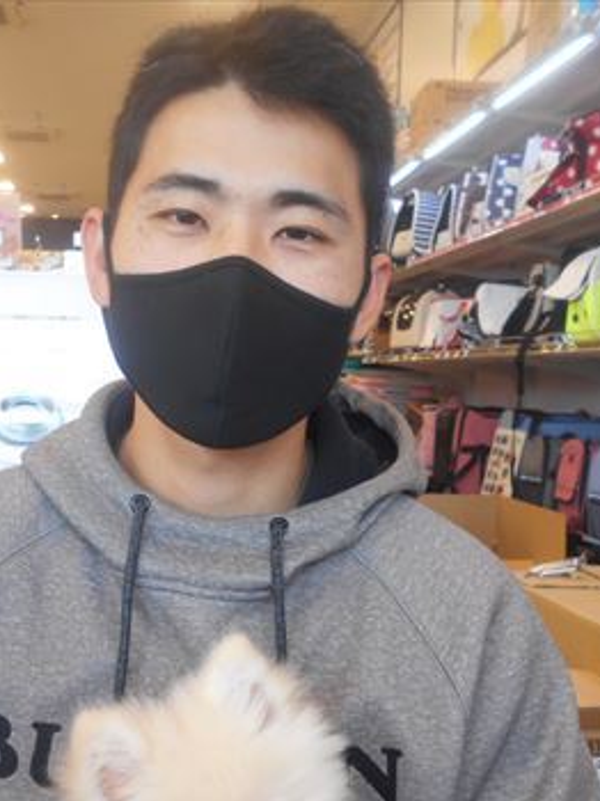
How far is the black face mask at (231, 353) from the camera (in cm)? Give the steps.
Endpoints: (104, 312), (359, 312)
Real size ≈ 13.9 cm
Size in pixels = 359 - 104 = 255 px
Focal length ≈ 1030 px
Depth = focal length · real size / size in pixels = 1030 · 13.9 / 255 = 56.1 cm
